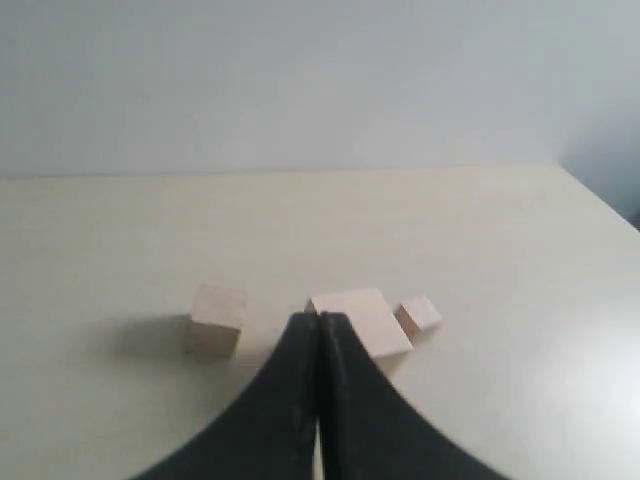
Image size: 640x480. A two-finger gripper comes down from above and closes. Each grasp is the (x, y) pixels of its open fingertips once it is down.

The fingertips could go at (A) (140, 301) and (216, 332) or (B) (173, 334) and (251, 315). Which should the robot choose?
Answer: B

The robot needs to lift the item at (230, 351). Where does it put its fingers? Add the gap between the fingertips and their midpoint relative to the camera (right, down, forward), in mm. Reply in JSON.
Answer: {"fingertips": [[179, 318], [249, 330]], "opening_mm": 71, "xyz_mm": [-104, 109, 501]}

